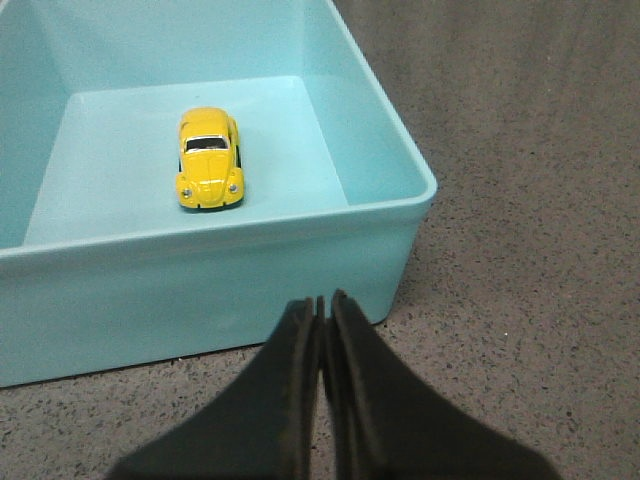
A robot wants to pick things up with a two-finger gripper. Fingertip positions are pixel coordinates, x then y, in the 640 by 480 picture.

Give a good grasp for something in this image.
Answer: [[169, 172], [253, 162]]

